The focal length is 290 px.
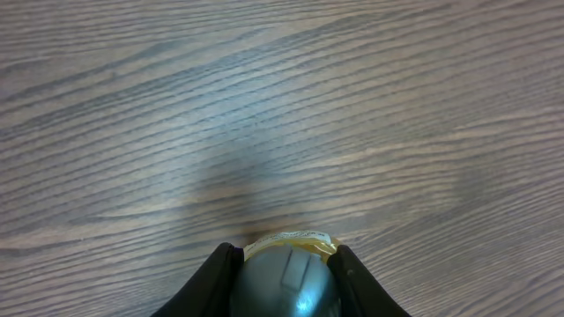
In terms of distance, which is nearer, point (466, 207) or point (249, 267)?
point (249, 267)

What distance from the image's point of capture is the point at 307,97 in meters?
0.244

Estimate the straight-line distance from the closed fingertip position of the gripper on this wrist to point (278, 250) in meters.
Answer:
0.003

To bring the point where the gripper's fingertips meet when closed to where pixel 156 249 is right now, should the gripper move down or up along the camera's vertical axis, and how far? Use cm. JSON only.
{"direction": "down", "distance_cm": 3.5}

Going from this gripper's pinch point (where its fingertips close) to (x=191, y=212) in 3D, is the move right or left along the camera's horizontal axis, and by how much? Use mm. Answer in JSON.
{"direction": "left", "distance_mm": 70}

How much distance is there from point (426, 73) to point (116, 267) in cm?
31.0

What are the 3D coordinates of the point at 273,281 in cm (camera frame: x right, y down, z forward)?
(-0.3, 3.7, 8.6)

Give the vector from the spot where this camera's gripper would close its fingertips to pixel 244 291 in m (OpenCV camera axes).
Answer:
(-0.011, 0.006, -0.010)

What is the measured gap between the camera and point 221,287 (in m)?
0.075

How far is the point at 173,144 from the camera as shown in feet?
0.729

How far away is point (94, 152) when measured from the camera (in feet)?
0.693

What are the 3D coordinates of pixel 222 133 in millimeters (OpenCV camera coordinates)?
(-48, -21, 230)

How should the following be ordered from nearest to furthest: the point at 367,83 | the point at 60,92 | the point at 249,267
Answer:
the point at 249,267
the point at 60,92
the point at 367,83

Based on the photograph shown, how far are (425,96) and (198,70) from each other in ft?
0.670

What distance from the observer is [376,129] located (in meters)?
0.256

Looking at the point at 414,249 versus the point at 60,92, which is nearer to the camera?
the point at 60,92

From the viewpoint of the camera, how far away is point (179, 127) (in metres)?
0.223

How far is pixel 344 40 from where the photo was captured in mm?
252

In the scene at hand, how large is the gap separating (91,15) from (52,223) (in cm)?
15.7

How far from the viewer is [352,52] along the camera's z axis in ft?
0.831

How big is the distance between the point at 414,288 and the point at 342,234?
8.8cm

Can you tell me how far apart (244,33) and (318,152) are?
0.117m

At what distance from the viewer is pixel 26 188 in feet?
0.663

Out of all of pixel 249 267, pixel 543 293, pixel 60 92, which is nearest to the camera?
pixel 249 267

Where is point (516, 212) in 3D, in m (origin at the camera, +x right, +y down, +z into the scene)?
(0.234, 0.054, 0.284)

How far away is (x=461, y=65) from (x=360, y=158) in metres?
0.140

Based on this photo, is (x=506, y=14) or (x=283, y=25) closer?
(x=283, y=25)
